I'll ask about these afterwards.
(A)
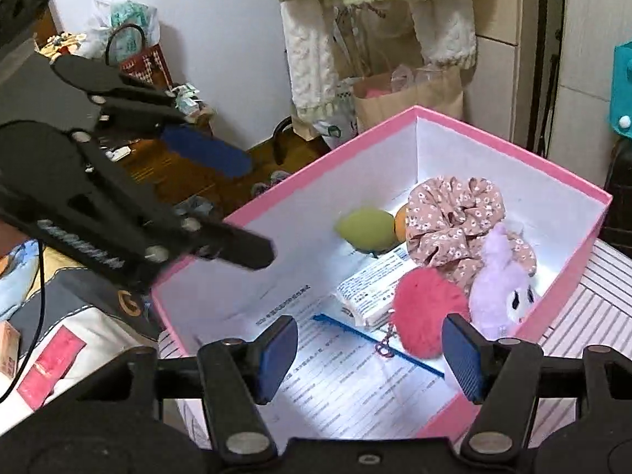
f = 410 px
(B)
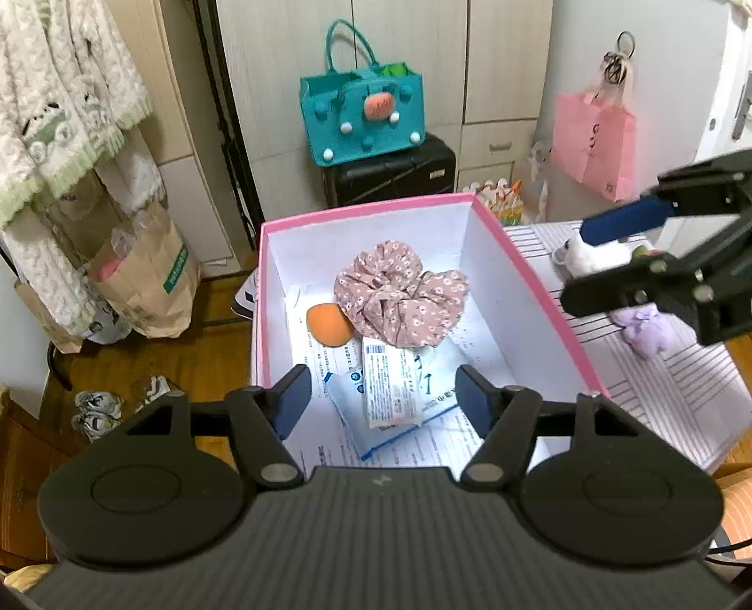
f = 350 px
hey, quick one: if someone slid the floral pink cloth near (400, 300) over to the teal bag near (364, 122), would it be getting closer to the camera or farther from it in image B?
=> Farther.
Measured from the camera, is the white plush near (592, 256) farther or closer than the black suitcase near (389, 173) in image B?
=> Closer.
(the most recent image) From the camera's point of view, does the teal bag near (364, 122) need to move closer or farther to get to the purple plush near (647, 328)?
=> Closer.
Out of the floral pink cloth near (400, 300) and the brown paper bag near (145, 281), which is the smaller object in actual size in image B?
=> The floral pink cloth.
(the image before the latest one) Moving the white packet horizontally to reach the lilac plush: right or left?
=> Right.
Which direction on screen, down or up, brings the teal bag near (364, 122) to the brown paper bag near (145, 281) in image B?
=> Down.
